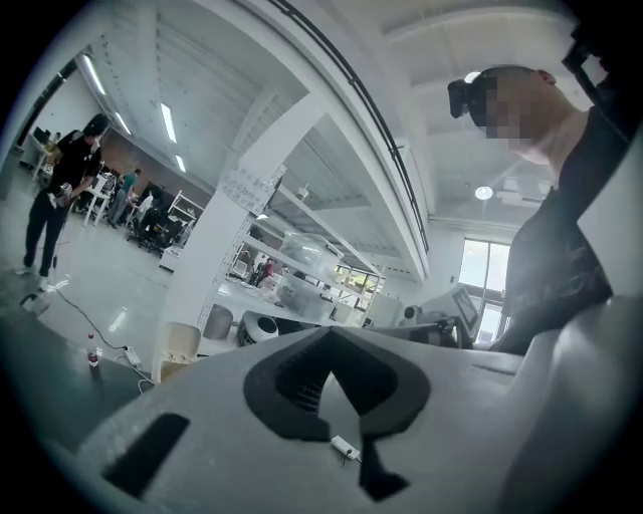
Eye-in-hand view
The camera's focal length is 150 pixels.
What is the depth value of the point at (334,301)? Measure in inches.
In camera coordinates, the point at (334,301) has a depth of 61.8 in.

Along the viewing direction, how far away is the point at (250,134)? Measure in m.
The distance from the camera to the point at (250,134) is 1.936 m.

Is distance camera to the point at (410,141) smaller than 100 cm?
no

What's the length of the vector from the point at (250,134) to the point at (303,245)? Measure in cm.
Between the point at (250,134) and the point at (303,245), the distance is 214.5 cm.

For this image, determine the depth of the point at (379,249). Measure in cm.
From where the picture was taken, the point at (379,249) is about 396.5 cm away.

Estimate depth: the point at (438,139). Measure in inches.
The point at (438,139) is at a depth of 93.3 in.

